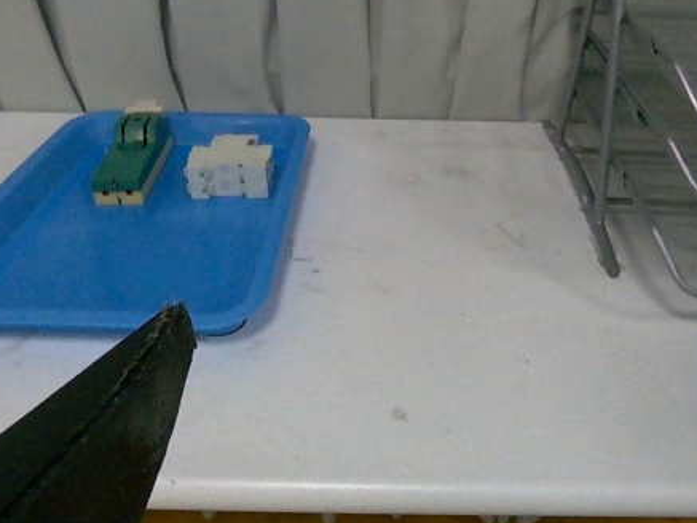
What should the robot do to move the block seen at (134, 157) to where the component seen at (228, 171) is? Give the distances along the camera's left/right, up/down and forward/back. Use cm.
right by 9.7 centimetres, down by 1.4 centimetres, back by 2.4 centimetres
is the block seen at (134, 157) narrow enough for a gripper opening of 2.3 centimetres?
no
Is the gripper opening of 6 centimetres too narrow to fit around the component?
yes
